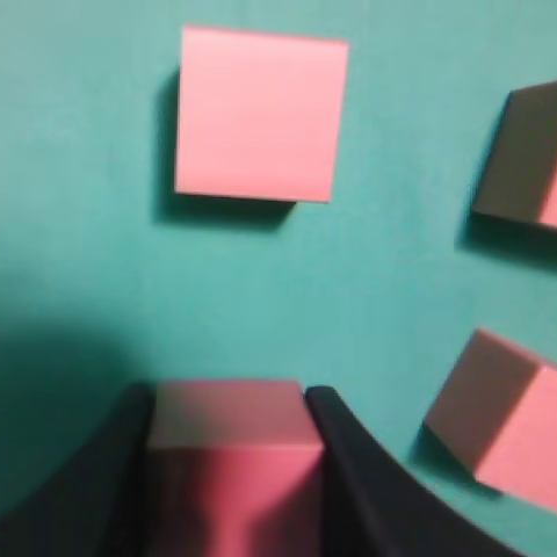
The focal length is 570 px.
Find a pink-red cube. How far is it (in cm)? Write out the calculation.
Pixel: (234, 446)
Opposite edges: (149, 468), (319, 468)
Size in pixels = 319 - 149 = 170 px
Actual size ≈ 2.8 cm
Distance from the camera = focal length × actual size / size in pixels = 570 × 2.8 / 170 = 9.4 cm
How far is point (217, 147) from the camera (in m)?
0.12
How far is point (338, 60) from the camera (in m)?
0.11
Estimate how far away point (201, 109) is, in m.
0.11
